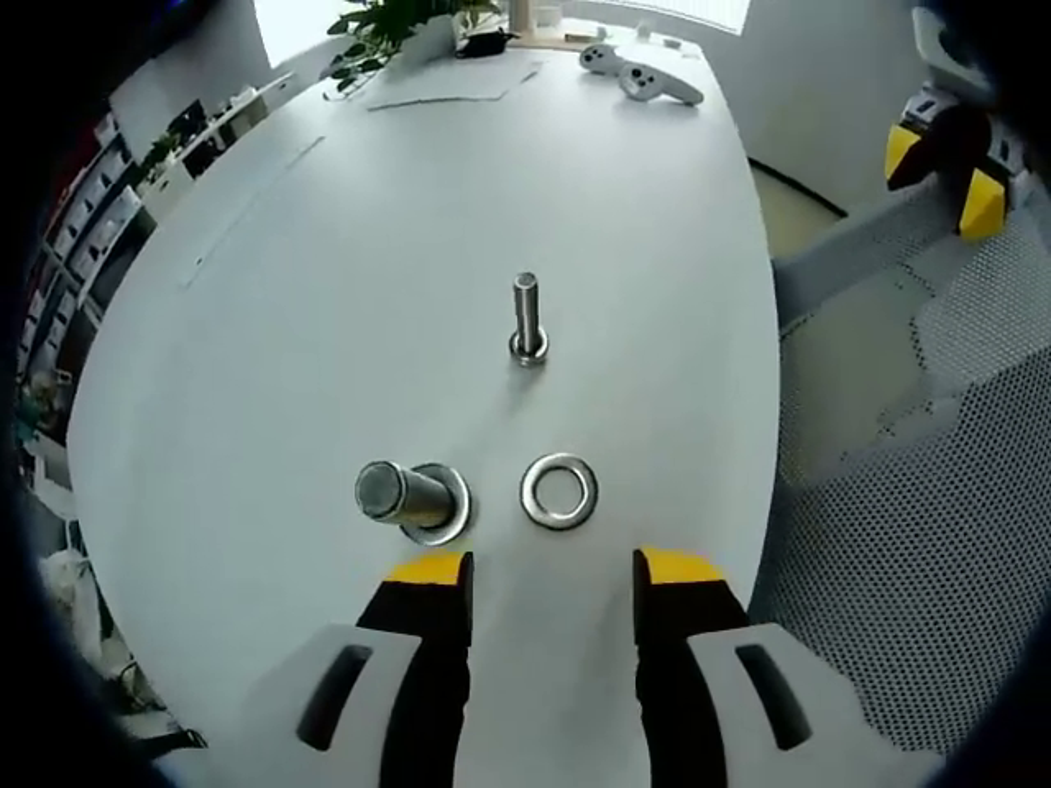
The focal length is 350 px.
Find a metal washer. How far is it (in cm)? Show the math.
Location: (555, 521)
Edge pixels: (559, 453), (559, 529)
Apparent size = 529 - 453 = 76 px
True size ≈ 3.6 cm
Depth = focal length × true size / apparent size = 350 × 3.6 / 76 = 16.6 cm
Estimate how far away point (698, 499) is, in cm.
15.9
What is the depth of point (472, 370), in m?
0.182
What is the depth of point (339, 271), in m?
0.211
